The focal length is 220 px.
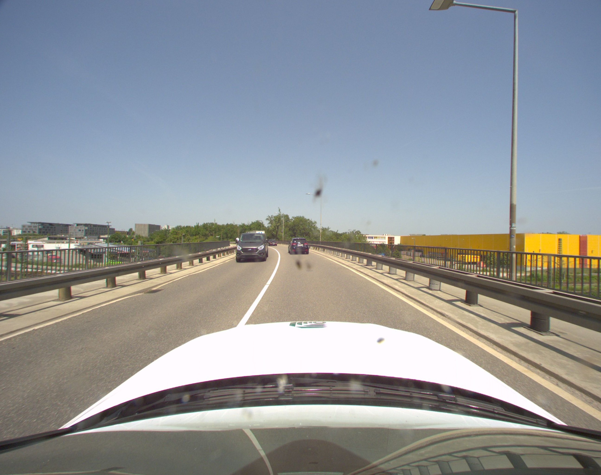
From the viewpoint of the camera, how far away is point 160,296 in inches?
244

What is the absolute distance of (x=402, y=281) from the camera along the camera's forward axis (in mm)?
7182

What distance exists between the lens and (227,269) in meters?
11.5

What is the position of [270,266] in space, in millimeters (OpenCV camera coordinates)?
(-1866, 1642, 12227)

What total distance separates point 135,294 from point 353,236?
67.8 meters

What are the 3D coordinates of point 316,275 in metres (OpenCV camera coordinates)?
(0.48, 1.55, 8.96)

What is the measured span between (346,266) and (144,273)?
8666mm

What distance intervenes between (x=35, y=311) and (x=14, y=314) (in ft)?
0.86

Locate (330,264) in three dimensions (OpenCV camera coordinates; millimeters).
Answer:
(1524, 1613, 13012)

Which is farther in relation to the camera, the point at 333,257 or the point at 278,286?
the point at 333,257

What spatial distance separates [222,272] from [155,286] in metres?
3.21

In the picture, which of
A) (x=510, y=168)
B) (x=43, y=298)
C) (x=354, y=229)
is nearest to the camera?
(x=43, y=298)

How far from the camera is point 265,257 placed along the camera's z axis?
16122 millimetres

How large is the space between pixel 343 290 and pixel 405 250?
8.02 meters

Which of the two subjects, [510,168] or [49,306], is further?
[510,168]

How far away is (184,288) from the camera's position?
23.8ft

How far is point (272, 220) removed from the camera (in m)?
78.5

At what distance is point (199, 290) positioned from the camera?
6.79m

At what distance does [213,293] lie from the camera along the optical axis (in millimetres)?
6539

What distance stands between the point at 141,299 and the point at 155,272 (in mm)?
4412

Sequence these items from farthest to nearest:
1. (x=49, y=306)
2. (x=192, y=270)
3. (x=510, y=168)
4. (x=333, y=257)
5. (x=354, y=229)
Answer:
(x=354, y=229) > (x=333, y=257) > (x=192, y=270) > (x=510, y=168) > (x=49, y=306)

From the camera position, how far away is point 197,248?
20.0m

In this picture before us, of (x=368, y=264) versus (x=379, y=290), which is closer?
(x=379, y=290)
